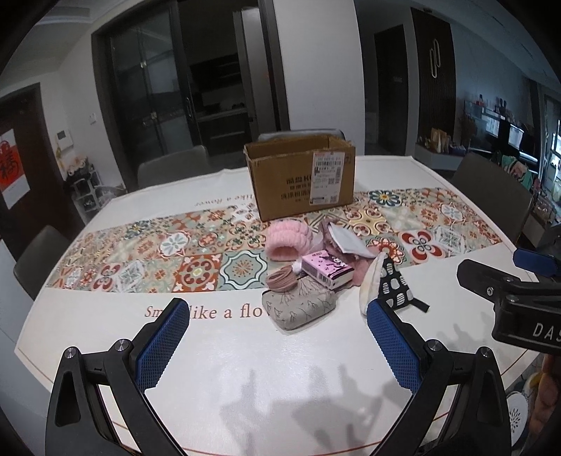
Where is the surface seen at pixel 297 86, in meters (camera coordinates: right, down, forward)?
(0.139, -1.062, 1.236)

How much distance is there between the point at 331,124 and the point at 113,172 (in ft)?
6.42

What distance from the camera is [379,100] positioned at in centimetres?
278.1

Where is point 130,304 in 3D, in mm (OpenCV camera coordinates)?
(-288, 130, 337)

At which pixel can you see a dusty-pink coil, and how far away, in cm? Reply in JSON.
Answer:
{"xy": [281, 281], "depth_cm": 31.4}

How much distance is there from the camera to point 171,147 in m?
1.58

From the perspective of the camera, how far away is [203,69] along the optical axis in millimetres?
2608

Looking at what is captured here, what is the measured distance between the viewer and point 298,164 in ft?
1.37

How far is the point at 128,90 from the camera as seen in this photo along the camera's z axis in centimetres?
116.3

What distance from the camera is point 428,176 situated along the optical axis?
0.61 metres

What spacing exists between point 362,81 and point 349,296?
1595 millimetres

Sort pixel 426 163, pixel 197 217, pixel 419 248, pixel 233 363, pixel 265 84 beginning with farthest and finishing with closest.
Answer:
pixel 426 163
pixel 265 84
pixel 197 217
pixel 419 248
pixel 233 363

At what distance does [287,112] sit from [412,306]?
1.49 m

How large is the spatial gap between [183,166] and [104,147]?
4.520ft

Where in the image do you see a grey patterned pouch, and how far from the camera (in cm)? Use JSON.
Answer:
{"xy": [300, 307], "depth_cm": 27.9}

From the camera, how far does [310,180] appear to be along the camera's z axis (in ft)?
1.46

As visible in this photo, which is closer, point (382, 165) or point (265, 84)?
point (382, 165)

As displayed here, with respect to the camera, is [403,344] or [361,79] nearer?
[403,344]

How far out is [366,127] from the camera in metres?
3.15
